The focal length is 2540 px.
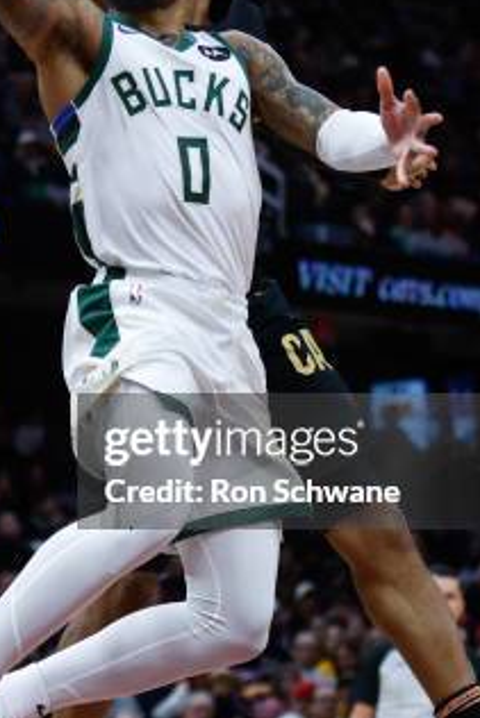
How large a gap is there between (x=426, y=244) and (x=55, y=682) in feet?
57.5

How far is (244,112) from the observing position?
22.4ft

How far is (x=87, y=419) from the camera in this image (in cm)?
648

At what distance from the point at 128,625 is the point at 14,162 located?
14198 mm

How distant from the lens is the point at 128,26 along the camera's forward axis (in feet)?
22.1

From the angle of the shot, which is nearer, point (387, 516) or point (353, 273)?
point (387, 516)

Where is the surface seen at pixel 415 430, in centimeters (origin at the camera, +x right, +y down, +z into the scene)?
(157, 64, 2284)

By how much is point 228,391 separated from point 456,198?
61.7 ft

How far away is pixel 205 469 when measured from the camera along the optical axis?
6.44m

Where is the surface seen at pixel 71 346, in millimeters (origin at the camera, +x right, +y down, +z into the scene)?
(-440, -32, 6624)

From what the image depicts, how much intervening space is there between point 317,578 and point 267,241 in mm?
2953

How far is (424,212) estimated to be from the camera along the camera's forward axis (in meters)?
24.3

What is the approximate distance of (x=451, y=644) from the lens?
6871 millimetres

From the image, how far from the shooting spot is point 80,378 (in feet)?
21.4

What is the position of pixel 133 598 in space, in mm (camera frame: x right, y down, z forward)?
(-298, 667, 7097)

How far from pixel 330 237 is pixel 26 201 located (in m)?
3.47

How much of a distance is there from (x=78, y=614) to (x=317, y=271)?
15.1m

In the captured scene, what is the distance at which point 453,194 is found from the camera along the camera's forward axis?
83.9ft

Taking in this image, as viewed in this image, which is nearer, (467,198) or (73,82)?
(73,82)

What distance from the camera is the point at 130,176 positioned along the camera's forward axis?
6.57m

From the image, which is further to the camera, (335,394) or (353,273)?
(353,273)
